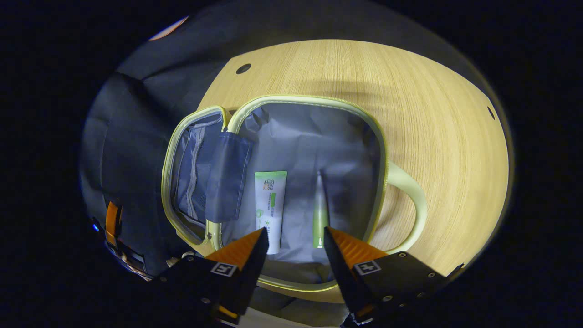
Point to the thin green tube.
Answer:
(320, 209)

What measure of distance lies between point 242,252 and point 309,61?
42.6cm

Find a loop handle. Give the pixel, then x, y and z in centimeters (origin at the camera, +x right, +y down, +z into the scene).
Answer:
(408, 200), at (19.3, 6.0, 17.8)

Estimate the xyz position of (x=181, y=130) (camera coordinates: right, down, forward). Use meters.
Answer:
(-0.275, -0.107, 0.273)

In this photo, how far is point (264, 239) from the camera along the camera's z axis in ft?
0.428

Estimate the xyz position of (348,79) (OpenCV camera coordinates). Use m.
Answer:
(0.118, -0.208, 0.232)

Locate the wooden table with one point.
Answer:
[423,104]

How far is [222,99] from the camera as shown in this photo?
0.334 metres

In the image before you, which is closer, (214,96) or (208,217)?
(208,217)

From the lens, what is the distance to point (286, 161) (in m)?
0.232

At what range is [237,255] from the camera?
8.4cm

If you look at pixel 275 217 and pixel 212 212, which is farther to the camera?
pixel 275 217

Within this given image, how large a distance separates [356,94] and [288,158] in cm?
19.3

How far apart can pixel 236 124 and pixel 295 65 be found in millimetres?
250

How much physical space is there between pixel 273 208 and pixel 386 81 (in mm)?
359

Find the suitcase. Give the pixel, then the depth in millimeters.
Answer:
[314, 104], 173 millimeters

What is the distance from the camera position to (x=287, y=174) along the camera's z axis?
0.228 metres

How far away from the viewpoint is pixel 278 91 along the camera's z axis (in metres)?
0.284

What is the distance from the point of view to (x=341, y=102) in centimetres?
15.2

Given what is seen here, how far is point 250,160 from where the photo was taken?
0.240 m

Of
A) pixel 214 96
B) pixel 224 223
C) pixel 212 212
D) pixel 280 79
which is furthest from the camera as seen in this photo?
pixel 214 96

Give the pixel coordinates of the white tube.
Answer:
(269, 204)
